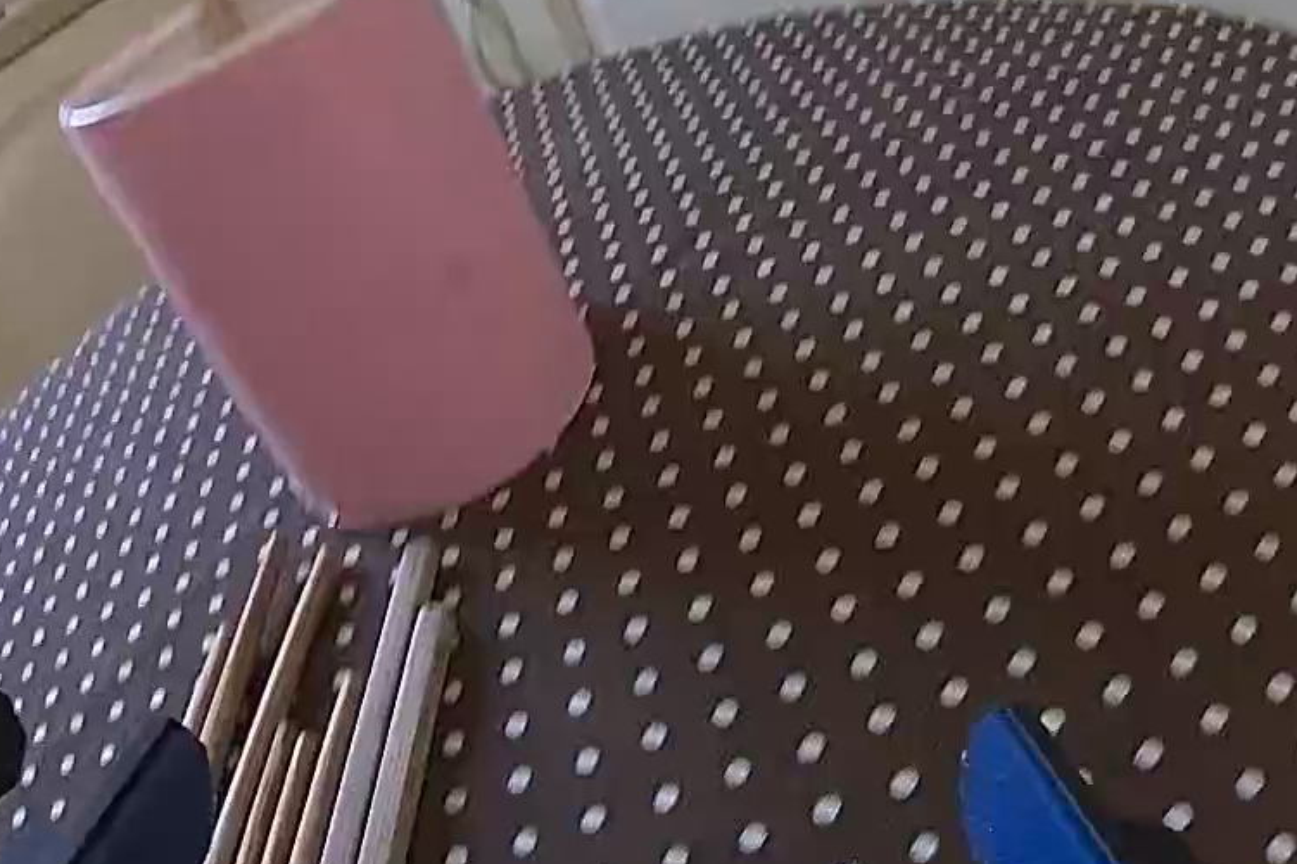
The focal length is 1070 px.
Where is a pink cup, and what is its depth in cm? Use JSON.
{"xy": [318, 190], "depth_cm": 18.9}
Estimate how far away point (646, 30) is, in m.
0.729
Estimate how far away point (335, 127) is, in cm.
18.4
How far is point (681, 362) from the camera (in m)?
0.245
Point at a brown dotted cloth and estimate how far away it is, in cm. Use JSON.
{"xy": [1201, 386], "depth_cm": 18.3}
